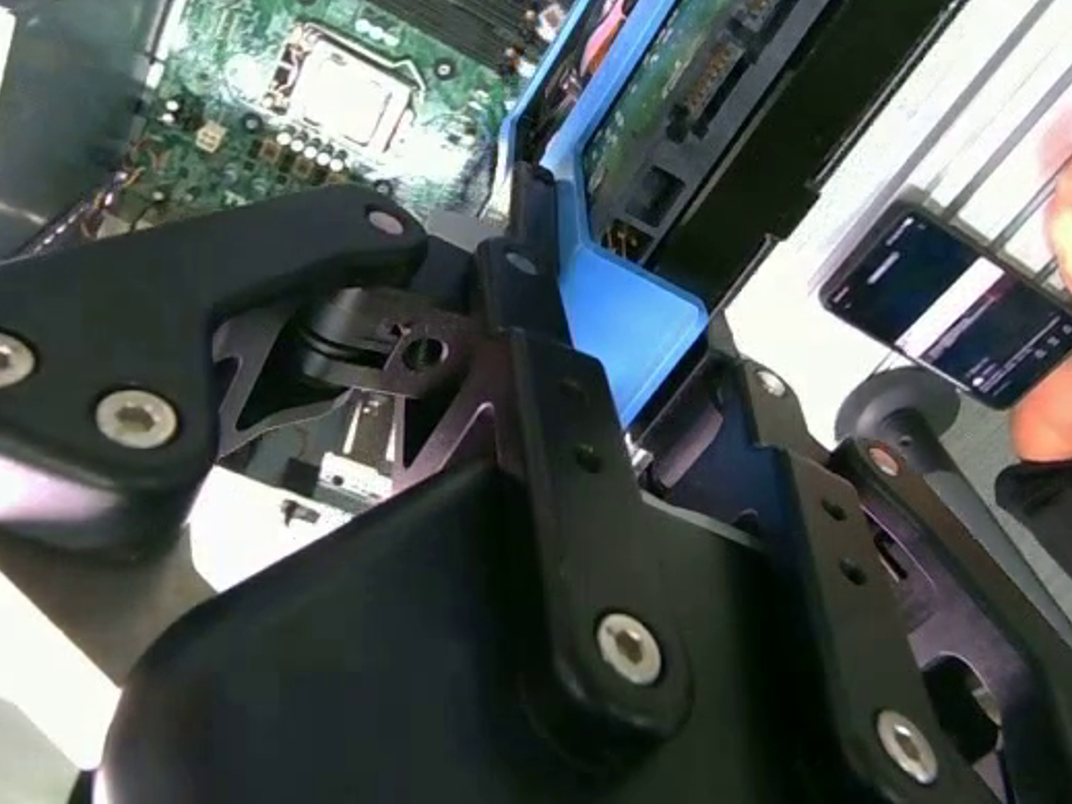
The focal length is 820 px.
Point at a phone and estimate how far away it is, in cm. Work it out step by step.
Pixel: (922, 288)
Edges: (921, 365), (990, 257)
Span in the image = √((990 − 921)² + (365 − 257)²) = 128 px
True span ≈ 7.7 cm
Distance = focal length × true span ÷ span in the image = 820 × 7.7 ÷ 128 = 49.3 cm
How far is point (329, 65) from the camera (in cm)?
40.4
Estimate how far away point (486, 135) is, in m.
0.426
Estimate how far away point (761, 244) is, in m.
0.135
